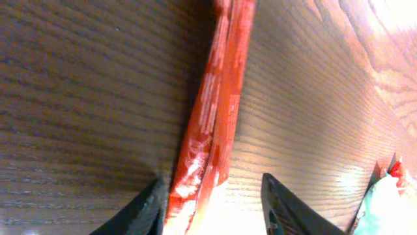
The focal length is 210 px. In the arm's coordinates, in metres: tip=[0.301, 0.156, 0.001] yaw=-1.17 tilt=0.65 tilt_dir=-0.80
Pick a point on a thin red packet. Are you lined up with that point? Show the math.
Thin red packet: pixel (211, 117)
Spot straight below the gripper: (204, 192)
Gap right in the picture ≈ 0.003 m
Gap up in the picture ≈ 0.036 m
Picture right, in the arm's axes = (cos(yaw), sin(yaw)) = (cos(-1.17), sin(-1.17)) = (0.390, -0.921)
Picture up, in the arm's axes = (-sin(yaw), cos(yaw)) = (0.921, 0.390)
Move = gap right * picture right + gap up * picture up = 0.003 * (0.390, -0.921) + 0.036 * (0.921, 0.390) = (0.034, 0.011) m
Goal = tip + move = (0.301, 0.156) + (0.034, 0.011) = (0.335, 0.167) m
Distance to move = sqrt(0.034^2 + 0.011^2) = 0.036 m
Lined up (within 0.02 m)? 0.036 >= 0.02, so no
